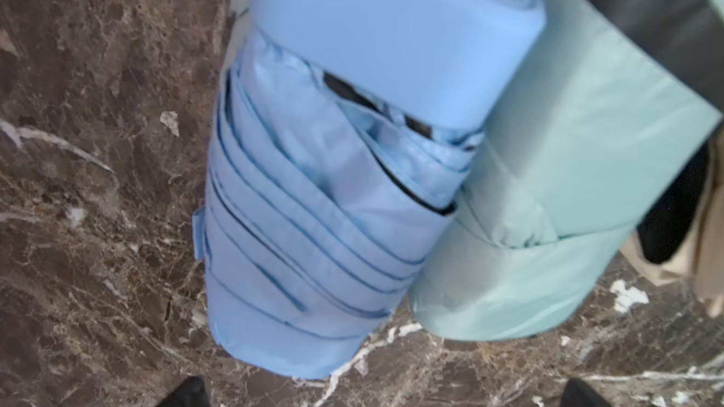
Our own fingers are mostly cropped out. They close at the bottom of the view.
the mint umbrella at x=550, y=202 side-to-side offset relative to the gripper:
right 4 cm
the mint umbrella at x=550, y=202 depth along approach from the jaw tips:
2 cm
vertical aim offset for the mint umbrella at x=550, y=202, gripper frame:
up 4 cm
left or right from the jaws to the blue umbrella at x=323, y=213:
left
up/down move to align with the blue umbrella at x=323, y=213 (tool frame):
up 4 cm
